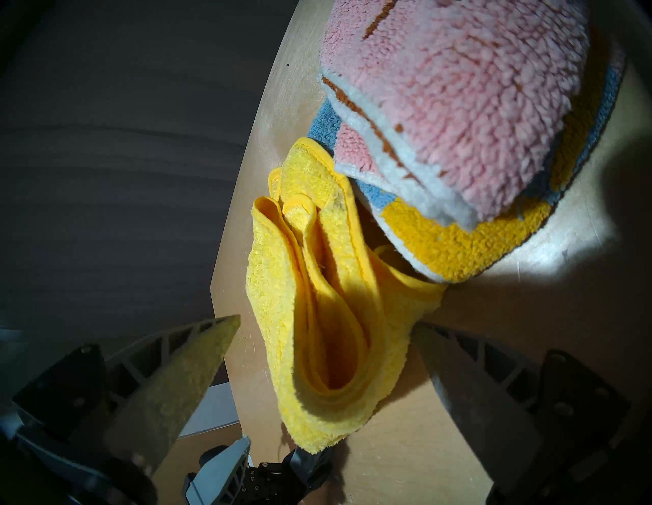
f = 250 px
Has point (280, 439) got more than 200 millimeters of space between it and the camera? Return a boolean. Answer: true
How far back from the lens is point (188, 129) in mm? Digits only. Answer: 795
In three-dimensional space, how far apart are point (414, 409) and point (188, 129) in mm? Digits only. Answer: 981
Is point (414, 409) further back in the scene than point (249, 361)? Return a boolean. Answer: false
Can you tell how far point (530, 329) is from the camera in mm? Digits only. Answer: 90
I need to know: is point (206, 332) nearer the camera than point (297, 282) is? Return a boolean. Answer: true
